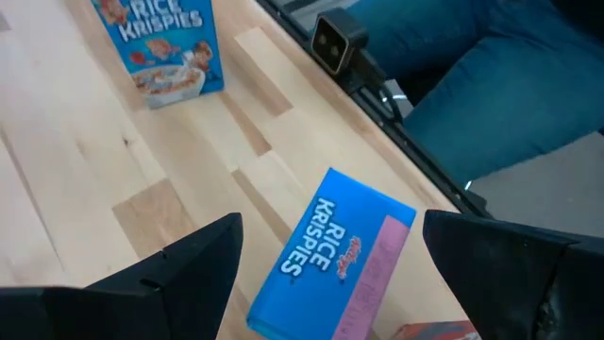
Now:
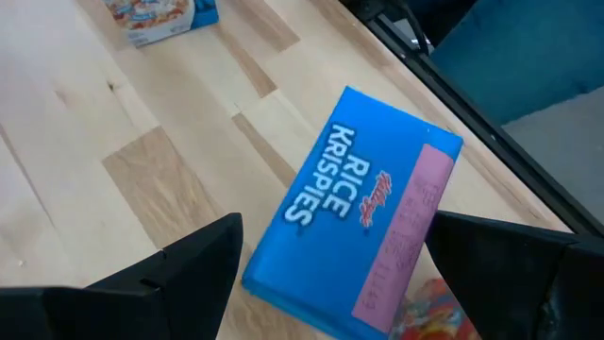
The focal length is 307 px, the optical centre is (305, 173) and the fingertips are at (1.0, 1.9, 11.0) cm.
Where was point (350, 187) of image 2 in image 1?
[330, 247]
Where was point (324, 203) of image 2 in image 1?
[310, 259]
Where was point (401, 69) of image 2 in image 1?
[380, 135]
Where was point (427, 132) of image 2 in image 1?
[389, 206]
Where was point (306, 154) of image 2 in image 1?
[297, 219]
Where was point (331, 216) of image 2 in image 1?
[316, 269]
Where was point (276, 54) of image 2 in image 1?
[273, 118]
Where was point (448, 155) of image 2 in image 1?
[404, 224]
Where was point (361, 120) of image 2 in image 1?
[340, 195]
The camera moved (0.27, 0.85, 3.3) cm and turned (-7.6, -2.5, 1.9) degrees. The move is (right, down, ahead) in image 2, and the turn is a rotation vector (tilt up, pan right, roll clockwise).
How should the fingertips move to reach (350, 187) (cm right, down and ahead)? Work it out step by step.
Same point in image 1: (330, 247)
Lens distortion: small
Corrected for the turn = (330, 247) rotated by (7.6, 2.5, -1.9) degrees = (345, 204)
Shift in y = 204 - 187 = 17 px
Pixels from centre = 204 - 173 = 31 px
Depth = (focal length × move down - pixels from centre × move ahead) / shift = (307 × 0.85 - 31 × 3.3) / 17 = (260.95 - 102.3) / 17 = 158.65 / 17 = 9.3 cm
Right of the camera = (x - centre x) × depth / focal length = (350 - 305) × 9.3 / 307 = 1.4 cm
Down from the camera = (y - centre y) × depth / focal length = (187 - 173) × 9.3 / 307 = 0.4 cm
Offset = (right, down, depth) - fingertips = (1.4, 0.4, 9.3) - (1.0, 1.9, 11.0) = (0.4, -1.5, -1.7) cm
Between the fingers? no
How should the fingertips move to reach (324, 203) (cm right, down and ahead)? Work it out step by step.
Same point in image 1: (310, 259)
Lens distortion: small
Corrected for the turn = (310, 259) rotated by (7.6, 2.5, -1.9) degrees = (325, 216)
Shift in y = 216 - 203 = 13 px
Pixels from centre = 216 - 173 = 43 px
Depth = (focal length × move down - pixels from centre × move ahead) / shift = (307 × 0.85 - 43 × 3.3) / 13 = (260.95 - 141.9) / 13 = 119.05 / 13 = 9.2 cm
Right of the camera = (x - centre x) × depth / focal length = (324 - 305) × 9.2 / 307 = 0.6 cm
Down from the camera = (y - centre y) × depth / focal length = (203 - 173) × 9.2 / 307 = 0.9 cm
Offset = (right, down, depth) - fingertips = (0.6, 0.9, 9.2) - (1.0, 1.9, 11.0) = (-0.4, -1.0, -1.8) cm
Between the fingers? maybe
